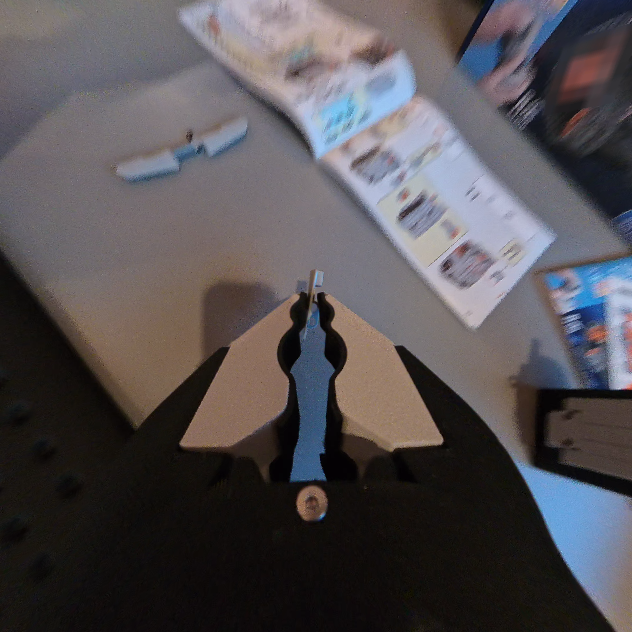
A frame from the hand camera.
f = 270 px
From the lens, the point at (478,300) is about twenty-one centimetres away.
From the lens, the point at (251,271) is about nineteen centimetres away.
From the lens, the point at (477,348) is about twenty-one centimetres away.
From the lens, the point at (308,28) is about twenty-five centimetres away.
From the lens, the point at (306,402) is about eighteen centimetres away.
